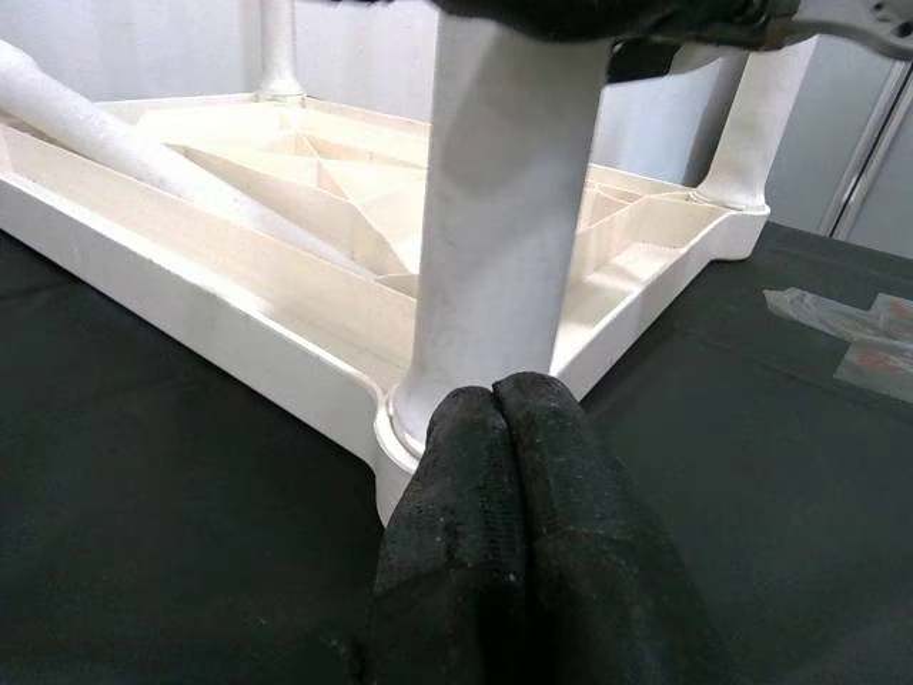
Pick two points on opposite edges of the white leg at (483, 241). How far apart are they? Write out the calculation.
Physical span ≈ 3.4 cm
Edge pixels: (424, 233), (570, 254)
Apparent span = √((570 - 424)² + (254 - 233)²) = 148 px
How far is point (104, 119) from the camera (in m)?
0.298
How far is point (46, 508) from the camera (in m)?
0.173
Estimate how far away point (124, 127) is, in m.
0.298
